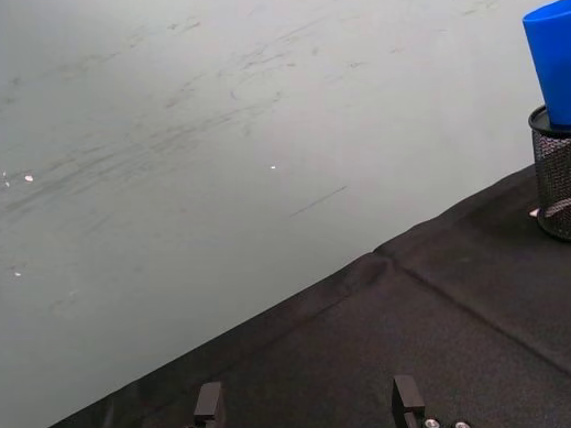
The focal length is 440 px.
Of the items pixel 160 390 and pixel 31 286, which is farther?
pixel 31 286

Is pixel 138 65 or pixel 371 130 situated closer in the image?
pixel 138 65

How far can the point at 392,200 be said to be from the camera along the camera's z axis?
791 mm

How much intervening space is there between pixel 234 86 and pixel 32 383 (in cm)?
54.7

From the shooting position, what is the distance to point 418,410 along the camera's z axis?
0.498ft

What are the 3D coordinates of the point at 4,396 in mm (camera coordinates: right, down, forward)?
(-426, 277, 651)

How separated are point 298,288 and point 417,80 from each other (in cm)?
41.5

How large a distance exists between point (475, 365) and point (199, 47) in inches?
20.93

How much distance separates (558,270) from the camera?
32.3 cm

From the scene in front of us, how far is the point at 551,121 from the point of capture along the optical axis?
330mm

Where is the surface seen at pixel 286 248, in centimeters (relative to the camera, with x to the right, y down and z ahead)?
(0.2, 5.9, 74.4)

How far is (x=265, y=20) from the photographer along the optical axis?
632 mm

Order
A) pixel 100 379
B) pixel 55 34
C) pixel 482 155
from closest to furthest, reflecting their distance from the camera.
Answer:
pixel 55 34 < pixel 100 379 < pixel 482 155

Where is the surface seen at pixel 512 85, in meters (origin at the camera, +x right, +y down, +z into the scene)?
(0.426, -0.242, 0.809)

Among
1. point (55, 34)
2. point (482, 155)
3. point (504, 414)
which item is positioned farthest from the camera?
point (482, 155)

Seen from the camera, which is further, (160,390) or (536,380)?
(160,390)

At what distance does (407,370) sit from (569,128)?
0.692 feet

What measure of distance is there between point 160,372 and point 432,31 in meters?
0.665

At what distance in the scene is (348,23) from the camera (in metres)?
0.674

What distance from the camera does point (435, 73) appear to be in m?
0.748

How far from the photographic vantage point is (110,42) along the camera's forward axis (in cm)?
57.5

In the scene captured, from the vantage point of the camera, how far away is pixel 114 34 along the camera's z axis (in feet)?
1.884

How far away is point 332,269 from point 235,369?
1.459 ft
